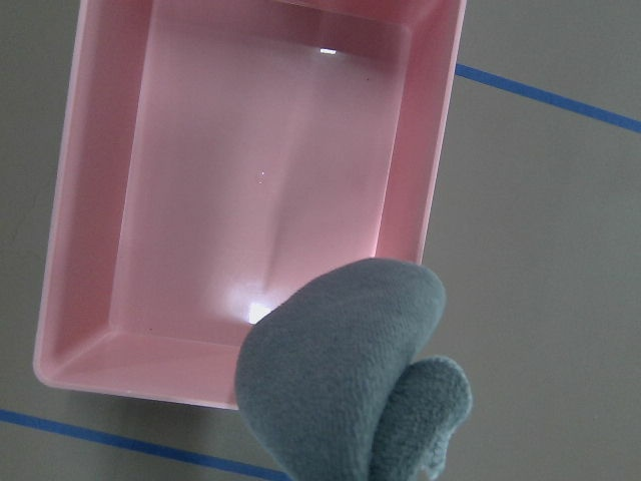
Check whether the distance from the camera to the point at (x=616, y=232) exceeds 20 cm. yes
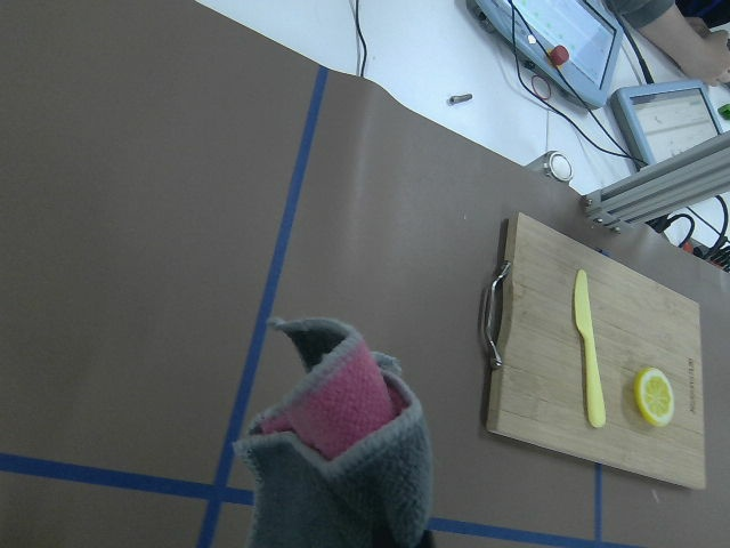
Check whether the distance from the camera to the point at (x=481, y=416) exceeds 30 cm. yes
